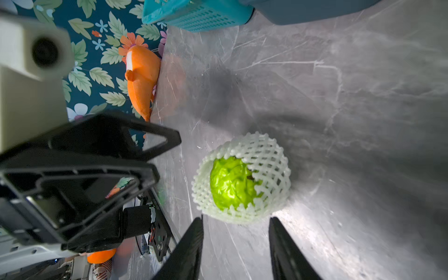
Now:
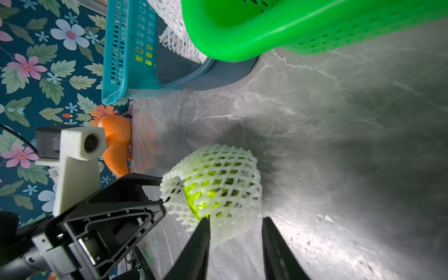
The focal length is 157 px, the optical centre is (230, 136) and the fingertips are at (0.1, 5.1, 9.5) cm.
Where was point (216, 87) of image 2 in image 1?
[304, 22]
